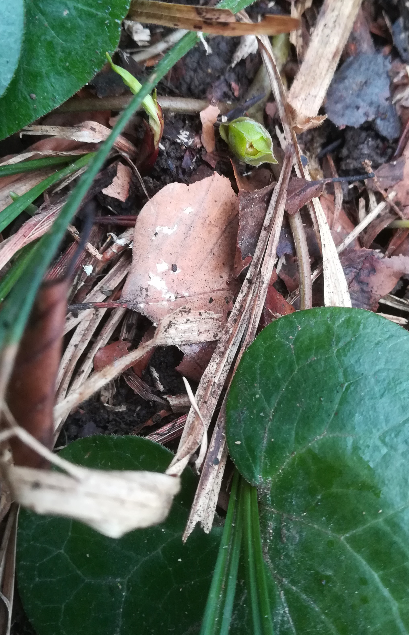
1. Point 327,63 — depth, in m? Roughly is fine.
Around 0.13 m
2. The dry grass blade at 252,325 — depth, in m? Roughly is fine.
Around 0.11 m
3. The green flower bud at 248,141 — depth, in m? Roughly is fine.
Around 0.12 m
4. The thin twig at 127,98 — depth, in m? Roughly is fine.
Around 0.12 m
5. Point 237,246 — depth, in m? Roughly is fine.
Around 0.12 m
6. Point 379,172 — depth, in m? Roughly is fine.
Around 0.14 m
